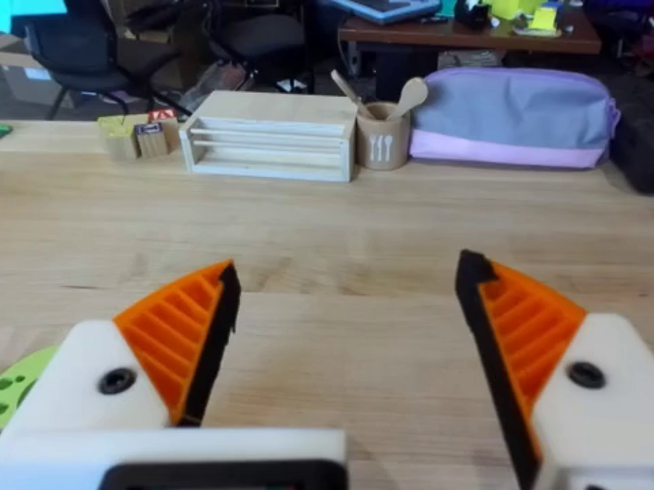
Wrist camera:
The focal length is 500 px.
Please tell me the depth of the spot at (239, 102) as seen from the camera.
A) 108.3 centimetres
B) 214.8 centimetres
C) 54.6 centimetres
C
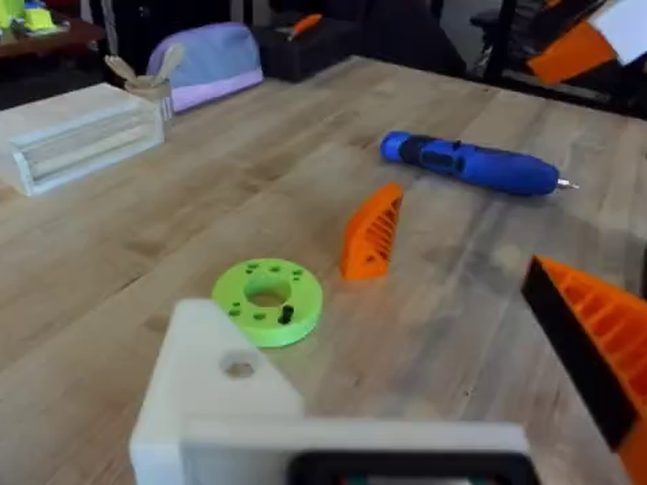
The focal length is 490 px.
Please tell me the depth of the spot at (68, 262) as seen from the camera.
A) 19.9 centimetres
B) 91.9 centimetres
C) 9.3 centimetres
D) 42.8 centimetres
D
